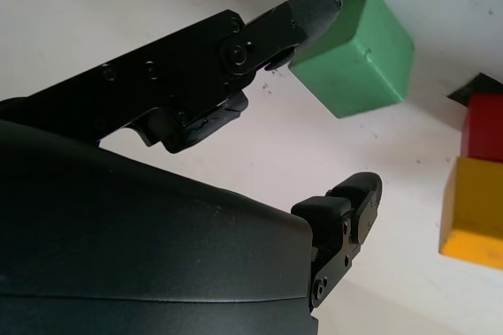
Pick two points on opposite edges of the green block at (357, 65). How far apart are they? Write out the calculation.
True size ≈ 6.2 cm
Edge pixels: (321, 102), (399, 24)
Size in the image = √((399 − 321)² + (102 − 24)²) = 110 px
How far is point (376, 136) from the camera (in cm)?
29.7
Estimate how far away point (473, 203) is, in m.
0.180
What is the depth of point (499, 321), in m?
0.602
